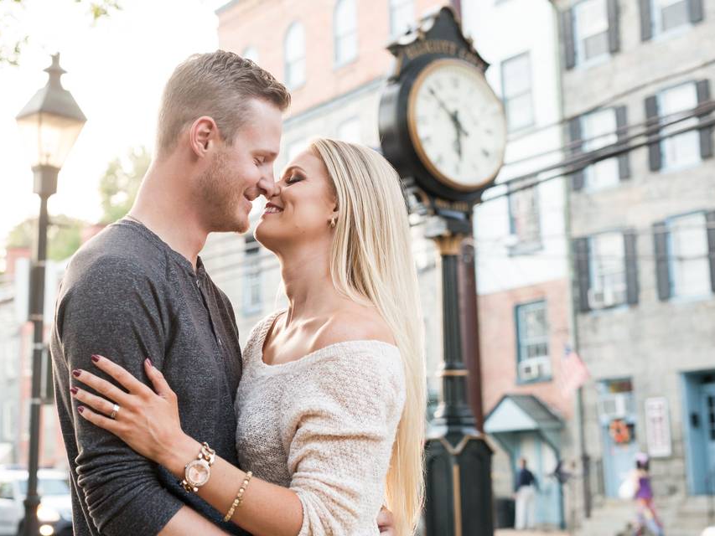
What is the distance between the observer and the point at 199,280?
120 inches

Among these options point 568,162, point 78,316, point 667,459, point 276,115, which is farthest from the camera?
point 667,459

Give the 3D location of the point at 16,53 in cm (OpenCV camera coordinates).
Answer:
(-317, -200, 1000)

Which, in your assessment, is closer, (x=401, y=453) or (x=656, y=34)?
(x=401, y=453)

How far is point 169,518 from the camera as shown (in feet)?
8.44

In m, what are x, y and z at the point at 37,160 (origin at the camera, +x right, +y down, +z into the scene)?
(-2.63, -0.89, 8.86)

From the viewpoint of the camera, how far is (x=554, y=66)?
1097 inches

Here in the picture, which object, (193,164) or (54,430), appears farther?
(54,430)

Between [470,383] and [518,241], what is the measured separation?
661 inches

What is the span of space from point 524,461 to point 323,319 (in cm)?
2379

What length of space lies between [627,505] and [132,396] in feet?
77.4

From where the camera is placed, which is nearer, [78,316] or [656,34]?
[78,316]

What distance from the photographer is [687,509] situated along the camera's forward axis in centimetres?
2350

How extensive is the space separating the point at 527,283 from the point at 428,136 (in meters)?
19.8

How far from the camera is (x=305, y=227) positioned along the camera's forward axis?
3276 millimetres

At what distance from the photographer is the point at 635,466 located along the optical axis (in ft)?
78.9

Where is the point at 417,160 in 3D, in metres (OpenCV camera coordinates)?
(0.46, -0.83, 8.33)

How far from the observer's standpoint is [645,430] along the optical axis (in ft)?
81.7

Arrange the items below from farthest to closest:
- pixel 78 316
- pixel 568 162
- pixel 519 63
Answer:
pixel 519 63, pixel 568 162, pixel 78 316

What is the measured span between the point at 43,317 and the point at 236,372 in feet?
20.6

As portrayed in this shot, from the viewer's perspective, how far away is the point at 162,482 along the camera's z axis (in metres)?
2.68

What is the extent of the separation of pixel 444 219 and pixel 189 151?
216 inches

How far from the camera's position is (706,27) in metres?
24.5
